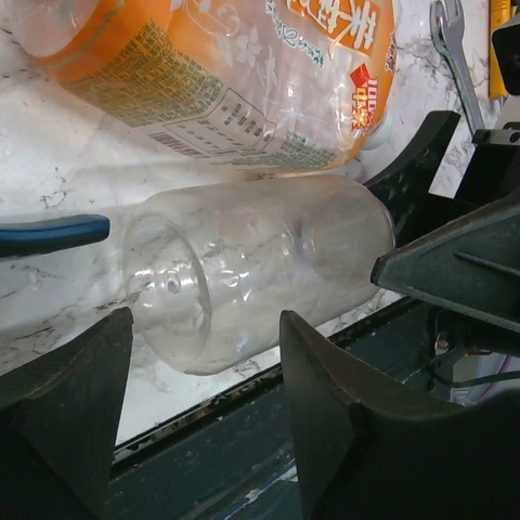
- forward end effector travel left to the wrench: 29.5 centimetres
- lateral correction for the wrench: right
